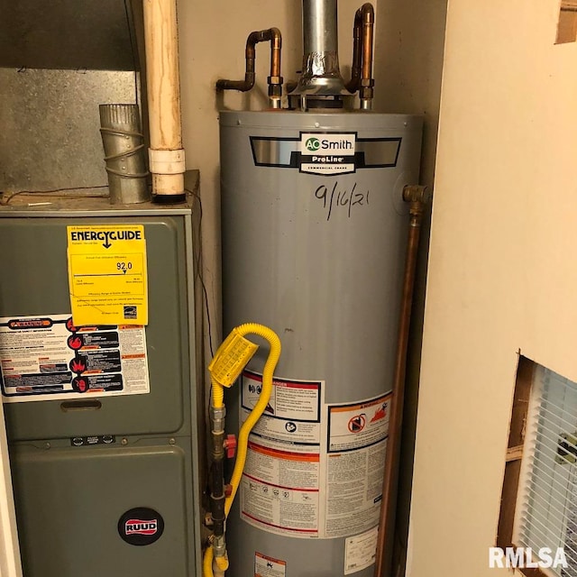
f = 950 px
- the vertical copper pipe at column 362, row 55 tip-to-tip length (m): 0.24
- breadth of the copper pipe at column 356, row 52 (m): 0.02
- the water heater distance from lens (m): 2.06
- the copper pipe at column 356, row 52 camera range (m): 2.29
